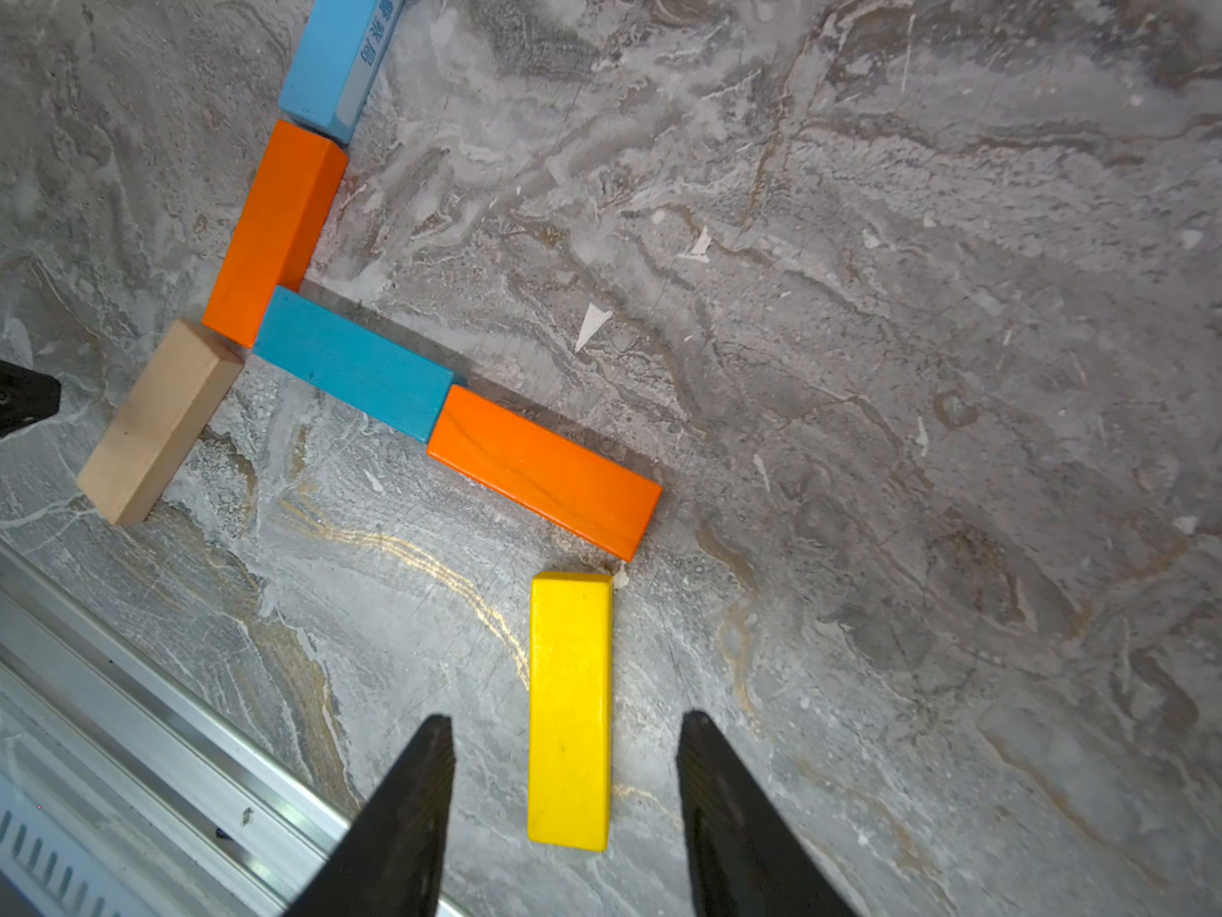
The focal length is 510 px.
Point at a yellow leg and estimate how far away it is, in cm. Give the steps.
Position in the image: (572, 636)
Edges: (529, 711), (612, 712)
Span in the image = √((612 − 529)² + (712 − 711)²) = 83 px
Real span ≈ 3.1 cm
Distance = focal length × real span ÷ span in the image = 510 × 3.1 ÷ 83 = 19.0 cm
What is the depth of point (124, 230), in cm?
25.3
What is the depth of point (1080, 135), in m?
0.174
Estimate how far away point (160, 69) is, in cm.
25.1
